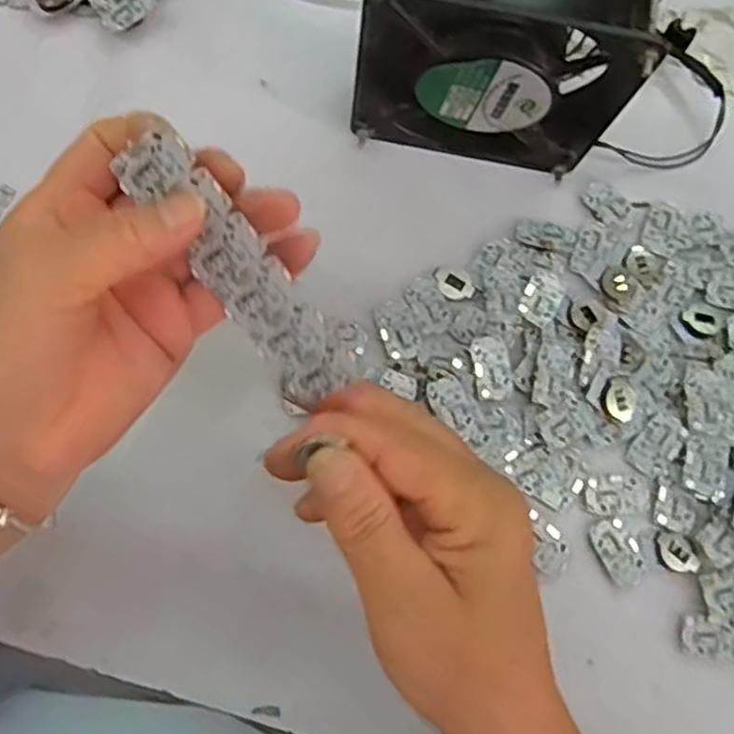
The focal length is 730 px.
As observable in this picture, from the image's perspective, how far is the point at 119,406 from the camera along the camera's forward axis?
0.792ft

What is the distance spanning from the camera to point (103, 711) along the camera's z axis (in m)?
0.305

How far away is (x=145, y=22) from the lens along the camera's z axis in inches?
14.76

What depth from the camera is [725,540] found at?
34.9 cm

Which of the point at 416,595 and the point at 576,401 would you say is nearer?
the point at 416,595

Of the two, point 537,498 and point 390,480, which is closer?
point 390,480

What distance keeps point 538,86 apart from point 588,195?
85 mm

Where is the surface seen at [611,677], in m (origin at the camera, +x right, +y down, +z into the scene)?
(0.109, 0.138, 0.348)

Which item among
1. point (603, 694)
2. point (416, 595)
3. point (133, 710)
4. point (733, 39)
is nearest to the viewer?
point (416, 595)

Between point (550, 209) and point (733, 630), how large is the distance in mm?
213

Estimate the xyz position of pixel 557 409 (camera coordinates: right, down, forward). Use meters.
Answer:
(0.090, 0.019, 0.352)

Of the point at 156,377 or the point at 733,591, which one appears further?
the point at 733,591

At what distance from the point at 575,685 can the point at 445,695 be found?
0.136m

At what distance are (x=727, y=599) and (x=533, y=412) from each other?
11.8cm

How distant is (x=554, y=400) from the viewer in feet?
1.156

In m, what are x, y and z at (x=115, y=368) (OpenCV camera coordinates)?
(-0.083, 0.000, 0.237)

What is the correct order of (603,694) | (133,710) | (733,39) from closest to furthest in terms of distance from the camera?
(133,710), (603,694), (733,39)

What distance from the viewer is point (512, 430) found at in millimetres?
355

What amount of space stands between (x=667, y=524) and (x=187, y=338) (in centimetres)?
24.1

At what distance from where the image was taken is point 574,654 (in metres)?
0.350

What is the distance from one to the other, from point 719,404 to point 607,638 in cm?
12.0

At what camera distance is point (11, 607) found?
331 mm

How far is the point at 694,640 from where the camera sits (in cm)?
34.8
